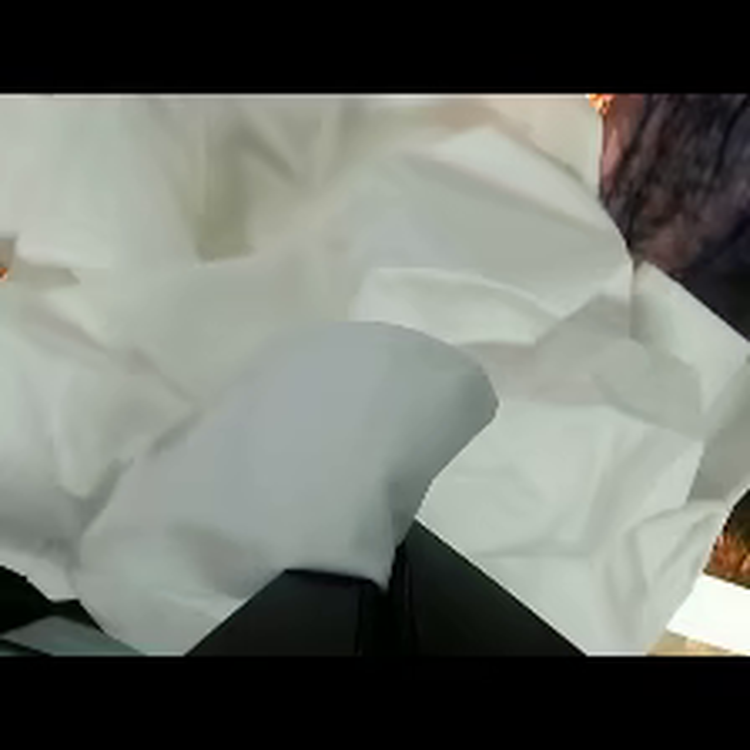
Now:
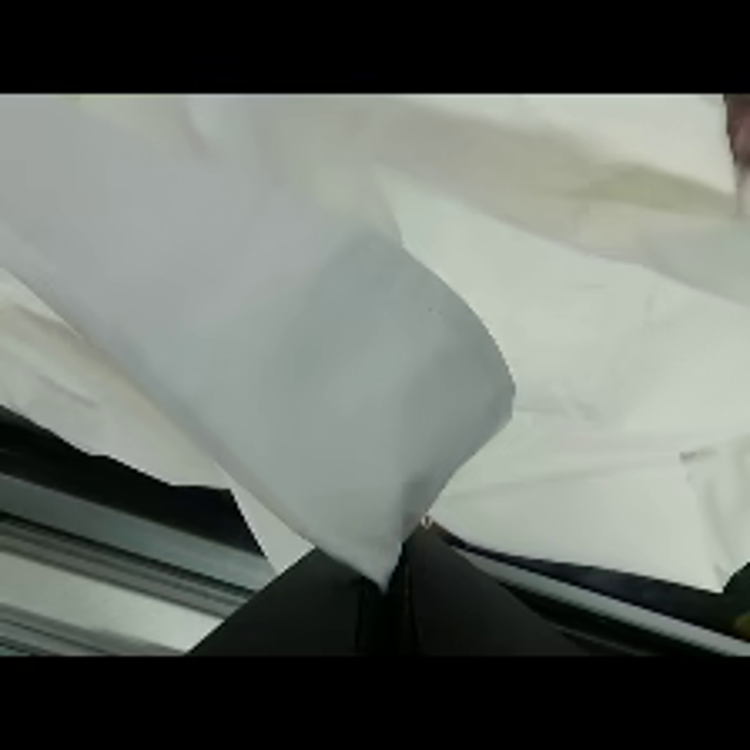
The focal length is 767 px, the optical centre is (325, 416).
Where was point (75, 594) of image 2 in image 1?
out of view
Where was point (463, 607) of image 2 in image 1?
on the gripper
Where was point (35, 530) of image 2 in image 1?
out of view
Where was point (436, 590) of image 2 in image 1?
on the gripper
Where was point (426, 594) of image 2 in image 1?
on the gripper
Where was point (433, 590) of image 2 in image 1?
on the gripper
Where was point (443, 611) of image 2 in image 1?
on the gripper
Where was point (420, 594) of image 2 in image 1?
on the gripper
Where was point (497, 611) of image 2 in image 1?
on the gripper
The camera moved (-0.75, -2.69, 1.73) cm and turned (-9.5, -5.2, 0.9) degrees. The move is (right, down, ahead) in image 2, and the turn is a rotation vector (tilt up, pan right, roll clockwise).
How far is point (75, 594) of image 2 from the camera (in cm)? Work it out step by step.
Match in image 1: out of view, so can't triangulate
Estimated depth ≈ 45.1 cm
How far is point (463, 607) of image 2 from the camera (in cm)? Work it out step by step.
Match in image 1: it moves with the camera, so can't triangulate
Estimated depth ≈ 11.4 cm
